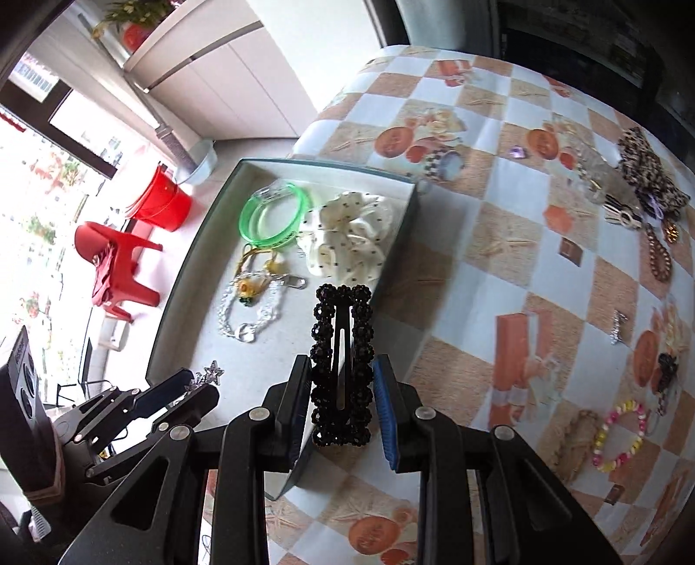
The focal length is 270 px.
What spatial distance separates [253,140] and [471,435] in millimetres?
1552

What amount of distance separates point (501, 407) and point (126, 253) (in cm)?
153.8

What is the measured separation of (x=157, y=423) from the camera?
4.77 inches

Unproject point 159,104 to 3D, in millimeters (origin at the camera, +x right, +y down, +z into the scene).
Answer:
(-1013, -1075, 940)

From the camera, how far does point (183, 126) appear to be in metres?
1.143

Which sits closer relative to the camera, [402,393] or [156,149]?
[402,393]

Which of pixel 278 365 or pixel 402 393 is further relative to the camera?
pixel 278 365

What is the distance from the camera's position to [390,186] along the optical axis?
216 mm

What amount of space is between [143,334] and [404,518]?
1525mm

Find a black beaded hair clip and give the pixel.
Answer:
(341, 347)

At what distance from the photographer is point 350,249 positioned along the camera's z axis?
185 millimetres

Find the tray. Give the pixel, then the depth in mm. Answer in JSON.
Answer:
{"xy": [278, 347], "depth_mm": 232}

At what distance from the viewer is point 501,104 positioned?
0.734ft

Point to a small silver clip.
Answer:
(616, 326)

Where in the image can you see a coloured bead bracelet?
(619, 434)

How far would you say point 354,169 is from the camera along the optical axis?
22.1 centimetres

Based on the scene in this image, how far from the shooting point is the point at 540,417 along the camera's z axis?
149mm

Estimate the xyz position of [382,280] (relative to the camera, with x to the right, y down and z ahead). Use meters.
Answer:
(0.031, -0.012, 0.199)

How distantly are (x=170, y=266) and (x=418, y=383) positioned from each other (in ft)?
4.674

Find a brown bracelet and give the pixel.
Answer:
(657, 258)

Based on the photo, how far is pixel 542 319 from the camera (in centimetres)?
16.7

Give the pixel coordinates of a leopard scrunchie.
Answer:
[647,173]

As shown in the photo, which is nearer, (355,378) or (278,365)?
(355,378)
